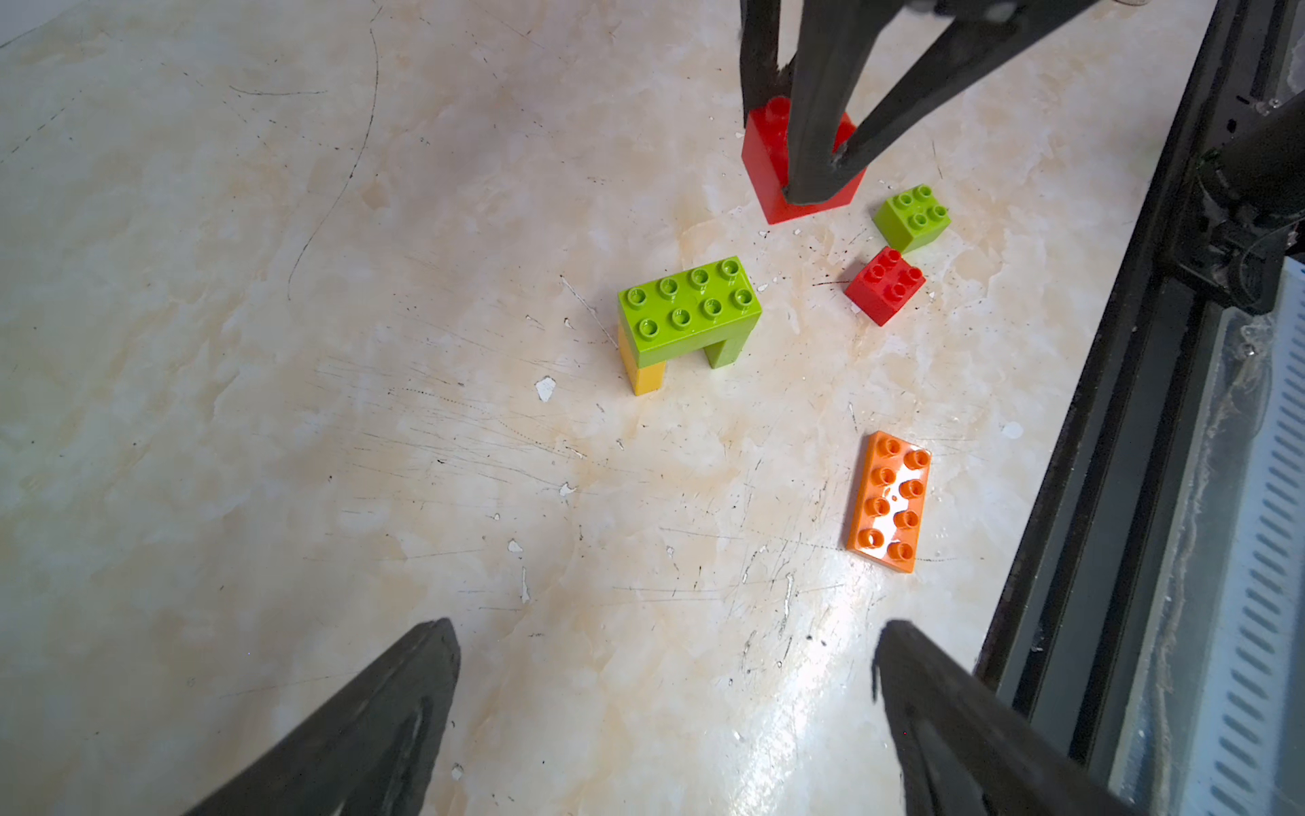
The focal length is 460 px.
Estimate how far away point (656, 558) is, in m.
0.233
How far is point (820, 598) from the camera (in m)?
0.232
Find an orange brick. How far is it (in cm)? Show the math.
Pixel: (894, 480)
Endpoints: (879, 561), (904, 441)
Span in the image = √((904 − 879)² + (561 − 441)²) = 123 px
Actual span ≈ 6.2 cm
Distance from the camera = focal length × actual span / span in the image = 460 × 6.2 / 123 = 23.2 cm
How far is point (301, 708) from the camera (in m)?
0.203
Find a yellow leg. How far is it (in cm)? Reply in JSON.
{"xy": [646, 378], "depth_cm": 24.1}
